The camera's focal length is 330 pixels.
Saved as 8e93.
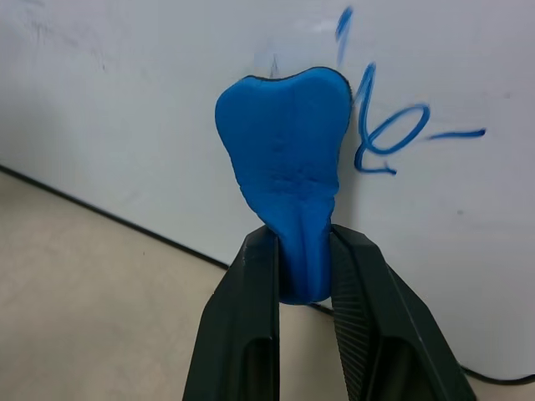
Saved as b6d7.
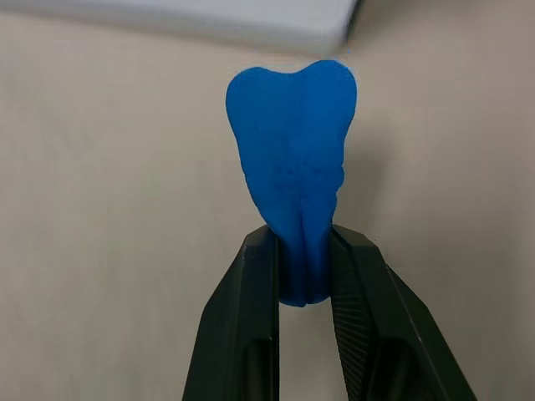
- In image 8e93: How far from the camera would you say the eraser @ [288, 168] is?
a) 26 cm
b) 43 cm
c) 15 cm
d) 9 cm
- d)
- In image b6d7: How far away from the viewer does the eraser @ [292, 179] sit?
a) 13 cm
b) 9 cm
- b)
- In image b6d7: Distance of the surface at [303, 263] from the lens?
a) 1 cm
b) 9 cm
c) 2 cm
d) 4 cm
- b)
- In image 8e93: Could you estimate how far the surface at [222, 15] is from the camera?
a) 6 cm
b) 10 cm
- b)
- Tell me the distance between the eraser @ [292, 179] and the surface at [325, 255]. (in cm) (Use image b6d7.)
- 2 cm
